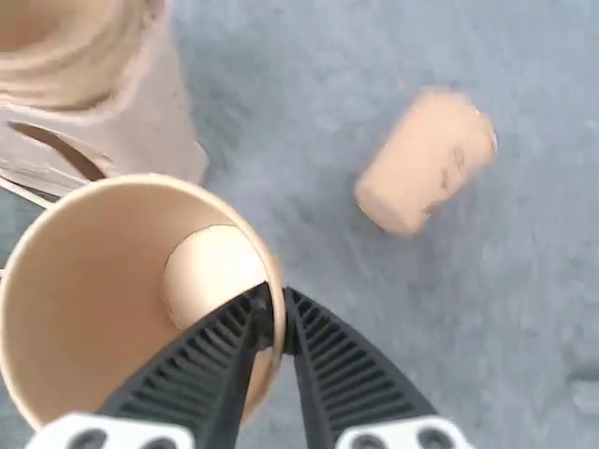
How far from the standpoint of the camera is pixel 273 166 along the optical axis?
1.089 feet

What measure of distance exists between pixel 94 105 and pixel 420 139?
0.655 ft

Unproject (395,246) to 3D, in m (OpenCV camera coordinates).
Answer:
(0.067, 0.016, 0.327)

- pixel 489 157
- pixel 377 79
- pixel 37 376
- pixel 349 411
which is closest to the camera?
pixel 349 411

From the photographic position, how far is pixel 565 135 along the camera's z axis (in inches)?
14.86

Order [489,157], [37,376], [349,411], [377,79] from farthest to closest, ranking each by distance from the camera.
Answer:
[377,79] > [489,157] > [37,376] > [349,411]

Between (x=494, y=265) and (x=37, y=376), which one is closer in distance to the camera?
(x=37, y=376)

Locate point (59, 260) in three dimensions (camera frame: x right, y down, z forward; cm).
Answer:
(-8.4, 1.2, 14.2)

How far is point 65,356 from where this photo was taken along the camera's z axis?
0.470ft

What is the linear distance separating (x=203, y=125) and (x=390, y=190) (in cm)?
15.7

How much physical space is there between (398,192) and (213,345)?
20.3 centimetres

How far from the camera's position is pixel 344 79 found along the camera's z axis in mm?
362

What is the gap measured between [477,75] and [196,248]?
0.31m

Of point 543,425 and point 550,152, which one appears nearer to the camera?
point 543,425

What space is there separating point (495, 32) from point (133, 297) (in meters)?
0.40

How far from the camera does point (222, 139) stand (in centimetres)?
33.3

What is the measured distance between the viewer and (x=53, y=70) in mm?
152

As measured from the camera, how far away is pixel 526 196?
0.35m

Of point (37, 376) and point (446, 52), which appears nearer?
point (37, 376)

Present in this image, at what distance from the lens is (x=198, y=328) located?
0.11m

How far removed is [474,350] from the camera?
31.6cm

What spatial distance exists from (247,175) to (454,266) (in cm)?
17.6

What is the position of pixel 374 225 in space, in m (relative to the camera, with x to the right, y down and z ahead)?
(0.051, 0.000, 0.330)
